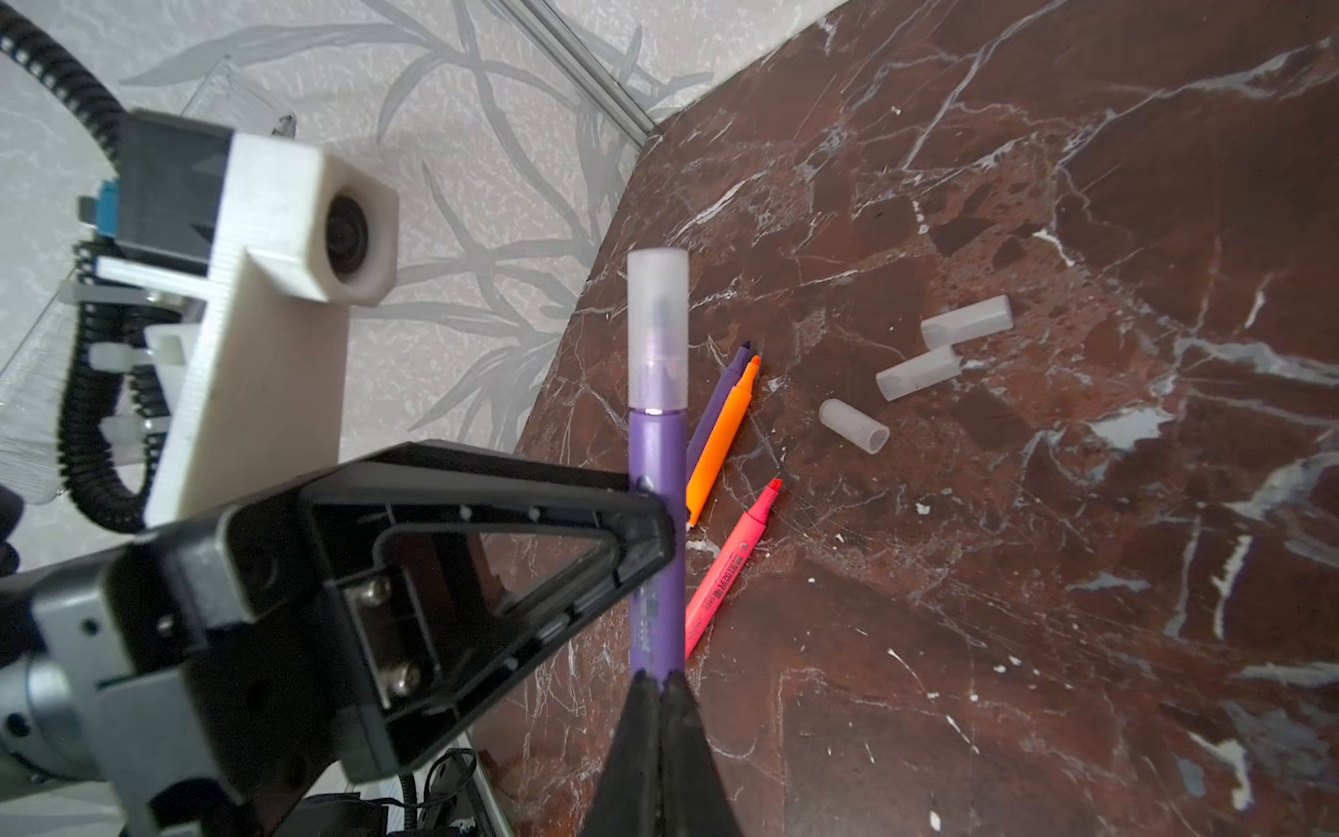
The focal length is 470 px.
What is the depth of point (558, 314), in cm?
68.7
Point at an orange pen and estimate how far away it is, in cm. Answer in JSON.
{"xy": [732, 413], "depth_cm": 32.6}
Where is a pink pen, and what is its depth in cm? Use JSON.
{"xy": [736, 550], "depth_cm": 27.9}
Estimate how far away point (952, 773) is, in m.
0.180
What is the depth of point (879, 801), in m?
0.193
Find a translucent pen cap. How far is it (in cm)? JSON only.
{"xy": [657, 268], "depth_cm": 11.2}
